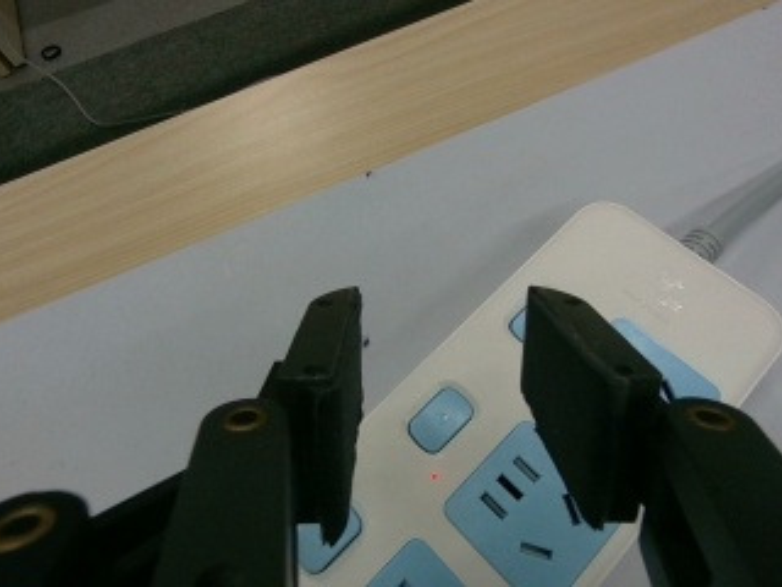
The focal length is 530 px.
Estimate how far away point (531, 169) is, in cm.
21.7
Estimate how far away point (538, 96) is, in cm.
26.4
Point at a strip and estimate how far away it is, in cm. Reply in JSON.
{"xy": [665, 304], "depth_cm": 15.5}
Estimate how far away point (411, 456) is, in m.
0.142
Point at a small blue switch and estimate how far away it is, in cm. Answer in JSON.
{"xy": [441, 419], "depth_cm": 14.6}
